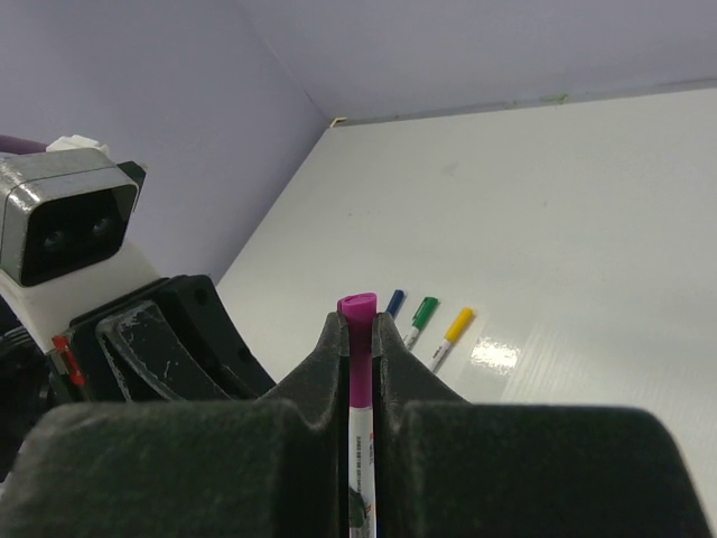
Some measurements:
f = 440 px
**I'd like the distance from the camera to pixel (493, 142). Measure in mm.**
624 mm

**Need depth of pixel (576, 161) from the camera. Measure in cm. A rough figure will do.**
52 cm

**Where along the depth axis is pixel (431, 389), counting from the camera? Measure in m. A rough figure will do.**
0.08 m

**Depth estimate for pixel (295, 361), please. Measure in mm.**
591 mm

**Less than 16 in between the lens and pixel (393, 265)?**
no

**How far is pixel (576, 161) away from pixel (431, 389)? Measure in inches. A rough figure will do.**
21 in

